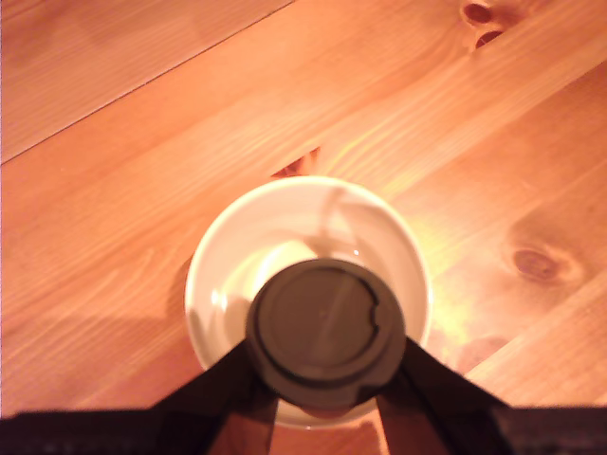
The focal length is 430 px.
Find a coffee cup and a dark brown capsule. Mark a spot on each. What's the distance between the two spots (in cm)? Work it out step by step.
Coffee cup: at (308, 299), depth: about 9.2 cm
Dark brown capsule: at (324, 332), depth: about 8.8 cm
Gap across the image: about 0.7 cm
Depth gap = 9.2 - 8.8 = 0.4 cm
Straight-line distance = sqrt(gap across the image^2 + depth gap^2) = sqrt(0.7^2 + 0.4^2) = 0.8 cm
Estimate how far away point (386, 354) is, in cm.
8.8
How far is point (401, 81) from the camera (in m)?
0.25
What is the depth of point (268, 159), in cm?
23.6
